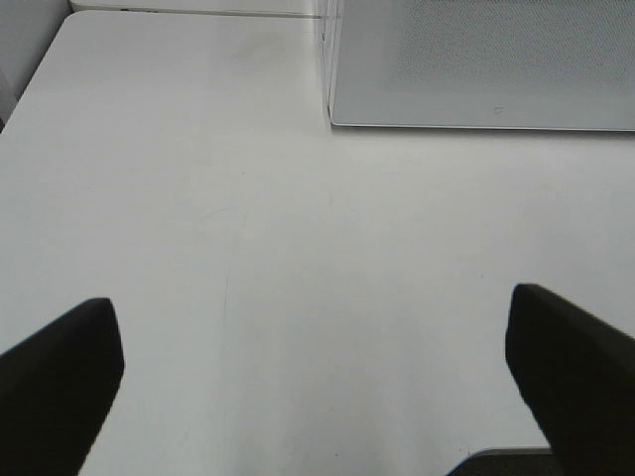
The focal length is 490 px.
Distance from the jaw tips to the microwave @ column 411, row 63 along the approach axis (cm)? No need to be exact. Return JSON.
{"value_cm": 39}
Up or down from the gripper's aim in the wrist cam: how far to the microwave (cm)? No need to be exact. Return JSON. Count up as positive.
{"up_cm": 4}
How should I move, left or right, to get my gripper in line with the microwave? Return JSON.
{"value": "right"}
